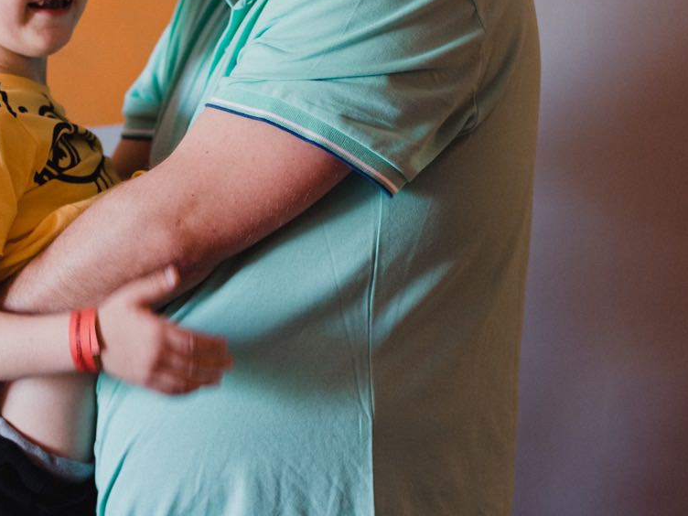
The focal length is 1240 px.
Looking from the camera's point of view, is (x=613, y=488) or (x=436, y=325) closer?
(x=436, y=325)

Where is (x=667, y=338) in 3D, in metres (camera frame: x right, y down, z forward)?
(0.58, 0.14, 2.40)

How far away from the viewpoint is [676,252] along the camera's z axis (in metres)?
2.38

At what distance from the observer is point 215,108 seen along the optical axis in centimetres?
130

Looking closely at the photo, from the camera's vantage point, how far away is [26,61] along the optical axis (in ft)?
5.23

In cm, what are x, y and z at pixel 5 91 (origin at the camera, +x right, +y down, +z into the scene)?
(-42, -21, 151)

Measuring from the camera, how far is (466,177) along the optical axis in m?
1.41

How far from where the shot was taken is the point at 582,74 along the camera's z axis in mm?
2315

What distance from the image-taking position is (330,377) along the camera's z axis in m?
1.37

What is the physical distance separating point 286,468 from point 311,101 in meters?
0.41

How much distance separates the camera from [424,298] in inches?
55.3

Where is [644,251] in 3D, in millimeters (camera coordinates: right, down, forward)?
(534, -17, 2375)

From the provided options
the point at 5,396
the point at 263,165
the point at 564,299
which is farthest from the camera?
the point at 564,299

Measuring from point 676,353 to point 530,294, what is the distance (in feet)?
0.93

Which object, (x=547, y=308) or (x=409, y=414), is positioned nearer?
(x=409, y=414)

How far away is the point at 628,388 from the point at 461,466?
1.00 metres

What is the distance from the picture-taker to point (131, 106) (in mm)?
1821

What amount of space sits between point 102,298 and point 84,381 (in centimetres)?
19

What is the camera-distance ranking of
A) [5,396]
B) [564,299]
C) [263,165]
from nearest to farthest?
[263,165] → [5,396] → [564,299]

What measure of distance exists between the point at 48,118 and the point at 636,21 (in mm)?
1201

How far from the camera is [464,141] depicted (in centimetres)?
140

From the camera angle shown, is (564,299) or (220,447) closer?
(220,447)

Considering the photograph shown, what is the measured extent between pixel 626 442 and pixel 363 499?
1.14 m
